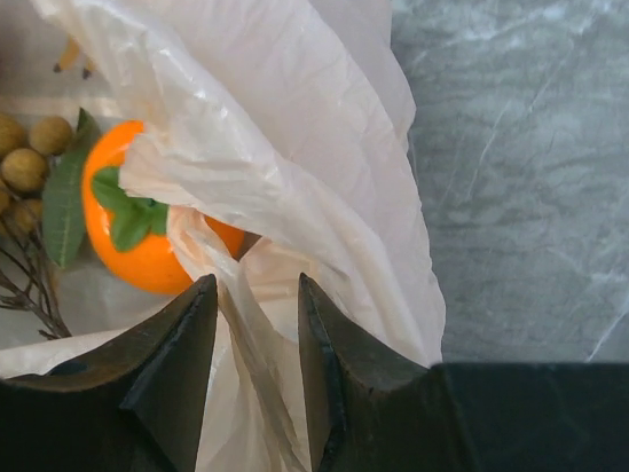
[request] To centre the persimmon, which direction would be productive to pan, left or right?
[reply] left
[request] When the persimmon is dragged toward the photo's centre, which side of it leads, left or right?
[reply] right
